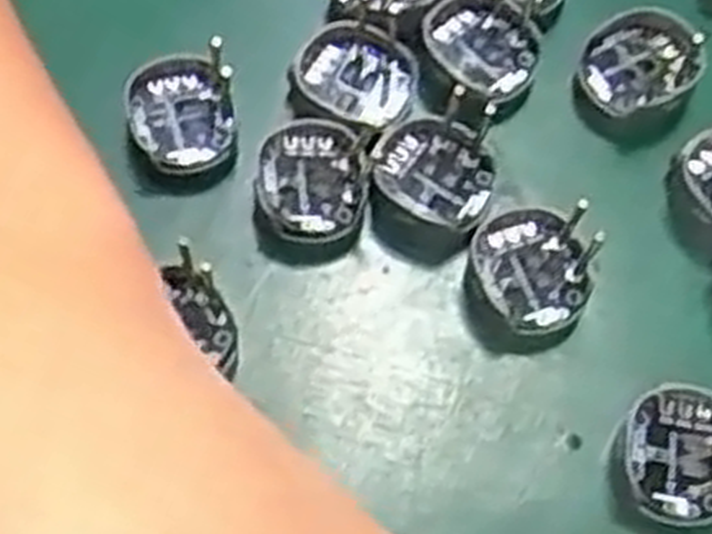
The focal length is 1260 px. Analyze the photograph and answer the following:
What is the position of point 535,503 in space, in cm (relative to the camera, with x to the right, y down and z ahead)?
(3.7, 4.9, 26.5)

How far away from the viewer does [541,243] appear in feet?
0.910

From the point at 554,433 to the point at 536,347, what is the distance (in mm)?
19

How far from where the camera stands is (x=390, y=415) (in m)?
0.269

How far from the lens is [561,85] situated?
0.303 metres

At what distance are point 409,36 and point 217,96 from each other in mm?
48

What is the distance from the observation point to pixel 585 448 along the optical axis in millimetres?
268

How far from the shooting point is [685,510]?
255mm

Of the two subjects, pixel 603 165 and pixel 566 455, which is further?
pixel 603 165

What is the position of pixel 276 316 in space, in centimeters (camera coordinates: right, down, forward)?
(-1.8, 1.1, 27.8)

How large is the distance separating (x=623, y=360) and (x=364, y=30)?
0.320ft

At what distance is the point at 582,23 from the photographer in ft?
1.017

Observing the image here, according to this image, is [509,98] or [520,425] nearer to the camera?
[520,425]

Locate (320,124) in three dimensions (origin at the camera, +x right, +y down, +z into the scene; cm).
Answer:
(-0.8, -3.2, 28.6)

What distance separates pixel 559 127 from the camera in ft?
0.993

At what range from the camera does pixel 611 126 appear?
0.986 ft

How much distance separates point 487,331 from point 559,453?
0.031m

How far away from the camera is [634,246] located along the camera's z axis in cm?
28.7

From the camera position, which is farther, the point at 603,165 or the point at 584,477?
the point at 603,165
